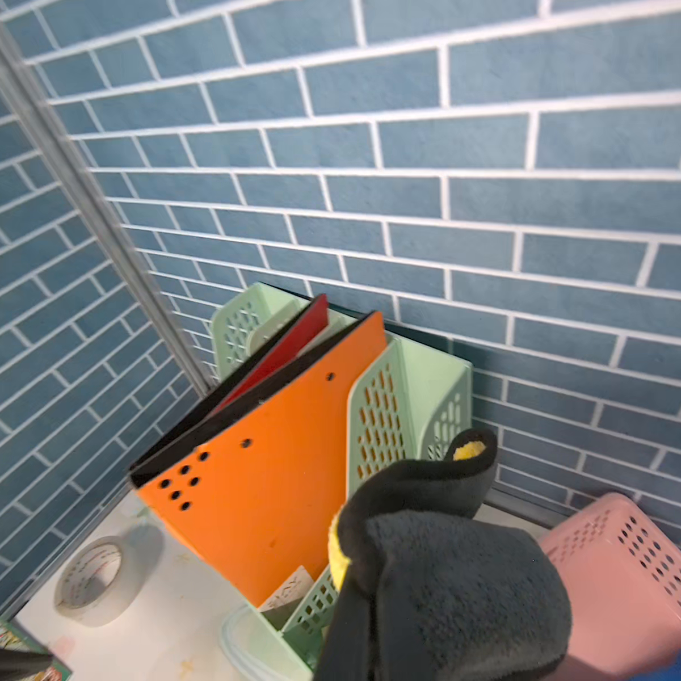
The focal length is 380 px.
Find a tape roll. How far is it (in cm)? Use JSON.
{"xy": [101, 580], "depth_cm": 53.7}
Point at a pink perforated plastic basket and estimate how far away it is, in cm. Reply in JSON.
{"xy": [650, 606], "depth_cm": 43.1}
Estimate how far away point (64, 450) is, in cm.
63.1
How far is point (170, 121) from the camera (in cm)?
42.3
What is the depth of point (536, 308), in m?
0.353
